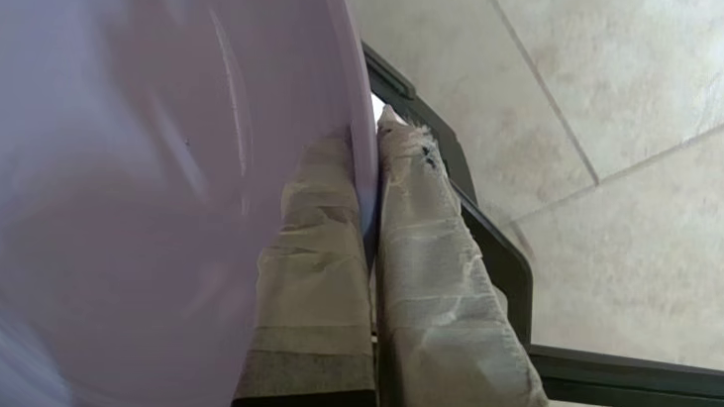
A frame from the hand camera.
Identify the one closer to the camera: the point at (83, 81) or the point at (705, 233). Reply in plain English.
I'd say the point at (83, 81).
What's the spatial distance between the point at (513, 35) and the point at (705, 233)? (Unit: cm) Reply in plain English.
roughly 27.1 cm
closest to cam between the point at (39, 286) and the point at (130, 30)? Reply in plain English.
The point at (130, 30) is closer to the camera.
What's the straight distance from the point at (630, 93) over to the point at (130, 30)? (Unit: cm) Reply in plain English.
It's about 56.4 cm.
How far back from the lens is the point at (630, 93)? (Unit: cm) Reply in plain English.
The point at (630, 93) sits about 62.3 cm away.
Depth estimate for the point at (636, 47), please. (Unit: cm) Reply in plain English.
Somewhere near 60.8 cm.
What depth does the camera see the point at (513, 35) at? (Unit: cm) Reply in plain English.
Roughly 62.9 cm.
